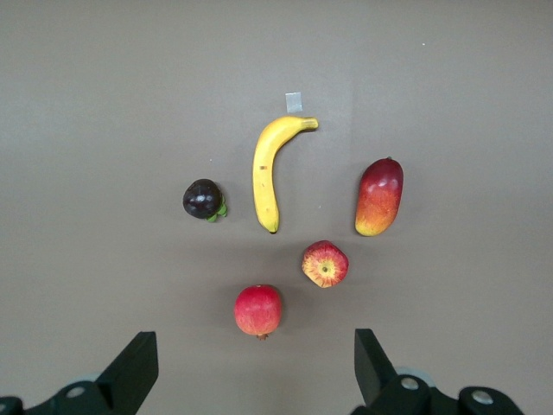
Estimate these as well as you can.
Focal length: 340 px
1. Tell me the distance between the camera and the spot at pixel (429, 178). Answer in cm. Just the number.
53.3
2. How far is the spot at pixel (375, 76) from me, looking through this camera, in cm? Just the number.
51.7
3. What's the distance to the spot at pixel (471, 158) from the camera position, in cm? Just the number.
52.5
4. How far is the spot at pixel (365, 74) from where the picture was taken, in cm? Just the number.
51.7
